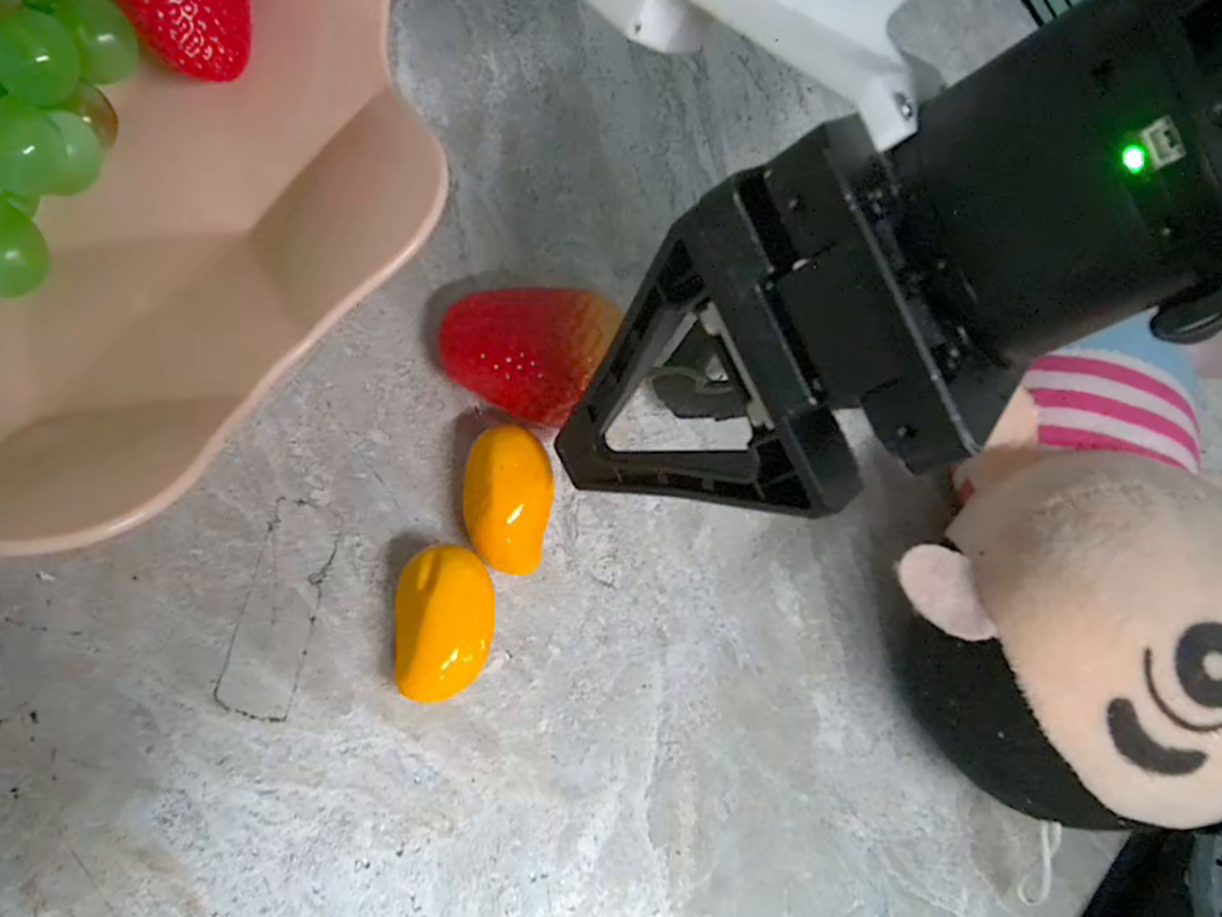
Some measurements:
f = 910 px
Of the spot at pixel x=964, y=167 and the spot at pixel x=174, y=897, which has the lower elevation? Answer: The spot at pixel x=174, y=897 is lower.
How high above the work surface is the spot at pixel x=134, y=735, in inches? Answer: Its height is 0.0 inches.
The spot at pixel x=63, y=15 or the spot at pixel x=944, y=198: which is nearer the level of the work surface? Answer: It's the spot at pixel x=63, y=15.
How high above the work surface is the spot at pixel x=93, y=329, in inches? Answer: Its height is 0.9 inches.
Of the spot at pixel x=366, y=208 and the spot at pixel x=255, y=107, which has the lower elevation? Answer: It's the spot at pixel x=255, y=107.
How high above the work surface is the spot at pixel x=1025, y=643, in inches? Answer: Its height is 2.5 inches.
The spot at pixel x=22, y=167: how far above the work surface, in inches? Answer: It's 1.6 inches up.
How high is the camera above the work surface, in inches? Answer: The camera is at 9.4 inches.
